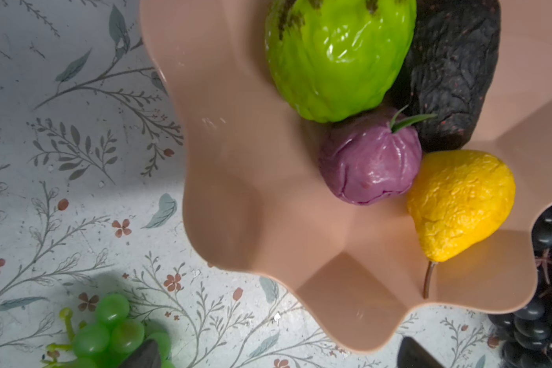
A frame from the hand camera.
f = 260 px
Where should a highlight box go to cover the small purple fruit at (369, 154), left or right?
right
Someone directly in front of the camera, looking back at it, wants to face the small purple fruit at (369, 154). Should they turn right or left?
left
